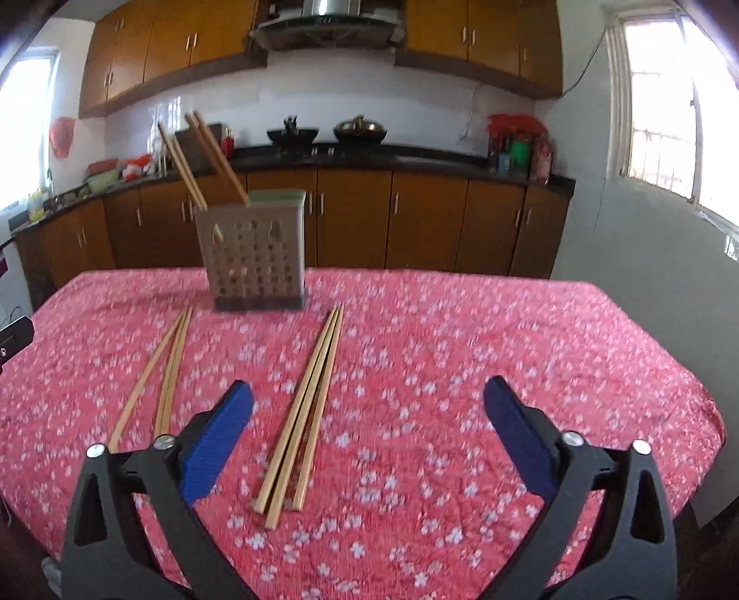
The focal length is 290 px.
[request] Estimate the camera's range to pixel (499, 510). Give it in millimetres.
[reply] The camera is 151 millimetres from pixel (499, 510).
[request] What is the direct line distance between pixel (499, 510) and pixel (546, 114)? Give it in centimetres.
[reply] That's roughly 237.6 centimetres.
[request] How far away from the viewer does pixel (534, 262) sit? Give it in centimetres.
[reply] Close to 165.1 centimetres.
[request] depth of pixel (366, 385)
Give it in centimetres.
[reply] The depth is 26.6 centimetres.
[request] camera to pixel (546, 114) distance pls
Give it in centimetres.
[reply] Maybe 147.8 centimetres.
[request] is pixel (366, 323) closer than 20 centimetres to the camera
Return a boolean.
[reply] false
